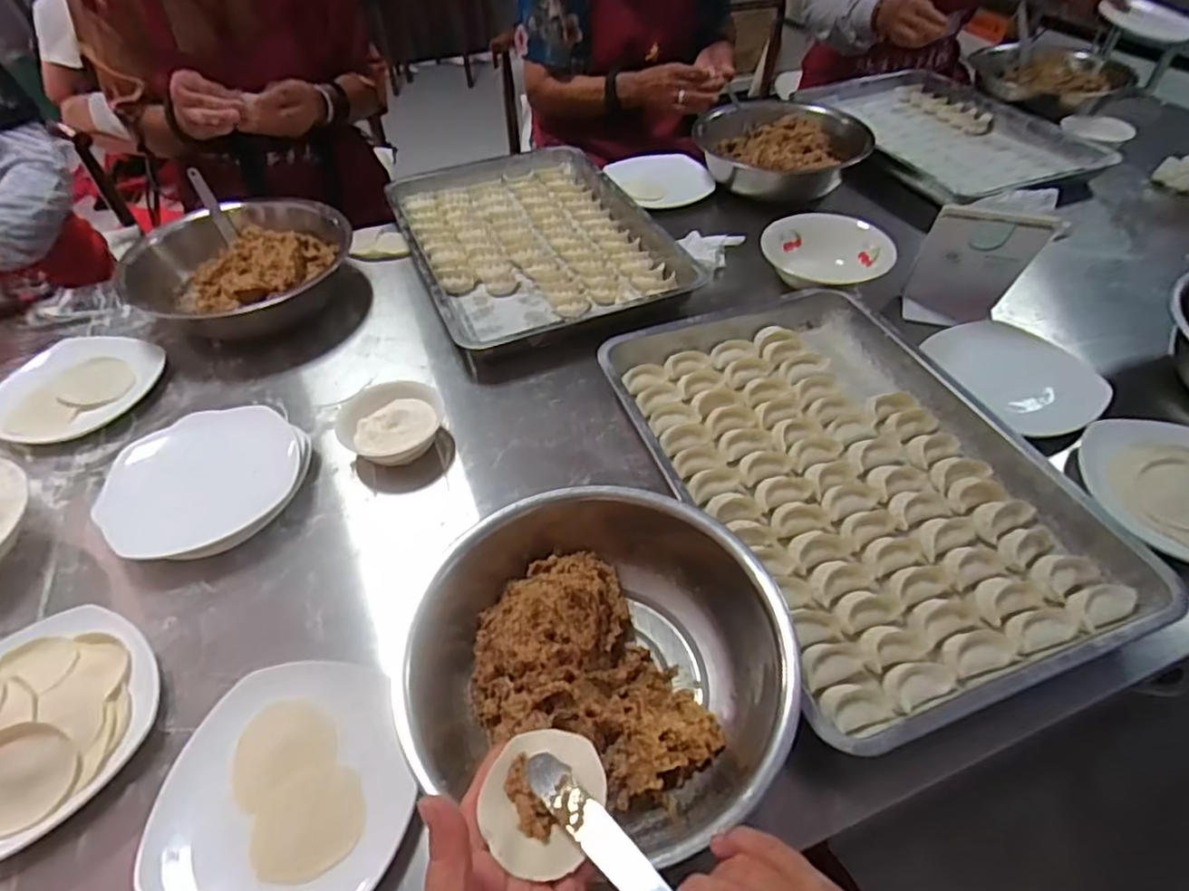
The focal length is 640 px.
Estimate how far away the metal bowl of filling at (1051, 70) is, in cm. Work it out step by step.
Opposite edges: (972, 69), (1137, 77)
Actual size: about 32.4 cm
Size in pixels = sqrt((1137 - 972)^2 + (77 - 69)^2) = 165 px
Distance from the camera = focal length * actual size / size in pixels = 640 * 32.4 / 165 = 125.7 cm
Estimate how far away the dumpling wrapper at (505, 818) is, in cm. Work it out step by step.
Opposite edges: (541, 729), (542, 881)
Actual size: about 8.3 cm
Size in pixels = sqrt((542 - 541)^2 + (881 - 729)^2) = 152 px
Distance from the camera = focal length * actual size / size in pixels = 640 * 8.3 / 152 = 34.9 cm
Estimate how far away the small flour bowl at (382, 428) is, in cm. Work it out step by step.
Opposite edges: (335, 421), (442, 421)
Actual size: about 11.7 cm
Size in pixels = 442 - 335 = 107 px
Distance from the camera = focal length * actual size / size in pixels = 640 * 11.7 / 107 = 70.0 cm
